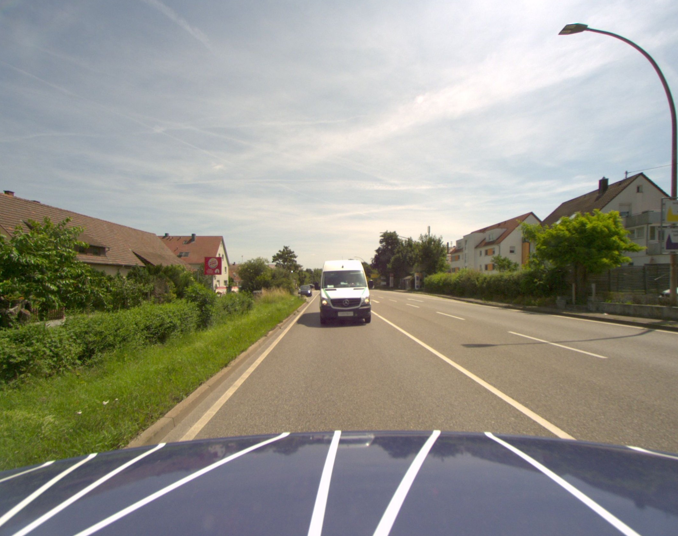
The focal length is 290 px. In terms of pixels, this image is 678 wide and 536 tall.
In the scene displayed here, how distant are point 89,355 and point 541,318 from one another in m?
15.1

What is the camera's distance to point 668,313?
927cm

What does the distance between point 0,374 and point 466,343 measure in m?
9.57

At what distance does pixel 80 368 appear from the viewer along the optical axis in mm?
6161

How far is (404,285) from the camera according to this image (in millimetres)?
59736

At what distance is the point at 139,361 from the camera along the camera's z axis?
6.52 meters

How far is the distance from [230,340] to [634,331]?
1161 cm

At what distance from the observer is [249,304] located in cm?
1832

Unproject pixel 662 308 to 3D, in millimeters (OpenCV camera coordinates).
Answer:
(10795, 1368, 9707)

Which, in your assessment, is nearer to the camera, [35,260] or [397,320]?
[35,260]

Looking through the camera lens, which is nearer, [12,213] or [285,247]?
[12,213]

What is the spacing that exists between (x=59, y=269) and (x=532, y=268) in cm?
1933

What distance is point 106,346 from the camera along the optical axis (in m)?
6.69

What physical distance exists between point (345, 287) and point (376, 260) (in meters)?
63.1

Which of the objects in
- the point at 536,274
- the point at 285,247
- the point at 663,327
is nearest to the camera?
the point at 663,327

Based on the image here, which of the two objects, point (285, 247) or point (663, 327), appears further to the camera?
point (285, 247)

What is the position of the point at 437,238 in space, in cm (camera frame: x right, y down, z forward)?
(1604, -462, 4790)

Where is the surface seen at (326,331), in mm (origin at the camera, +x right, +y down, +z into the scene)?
(-425, 2218, 10043)

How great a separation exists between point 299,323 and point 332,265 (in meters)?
2.80

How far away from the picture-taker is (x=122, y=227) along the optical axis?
4046 cm

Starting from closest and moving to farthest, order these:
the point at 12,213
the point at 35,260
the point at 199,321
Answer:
1. the point at 35,260
2. the point at 199,321
3. the point at 12,213

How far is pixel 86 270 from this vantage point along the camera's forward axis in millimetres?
8520

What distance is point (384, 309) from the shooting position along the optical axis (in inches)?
697
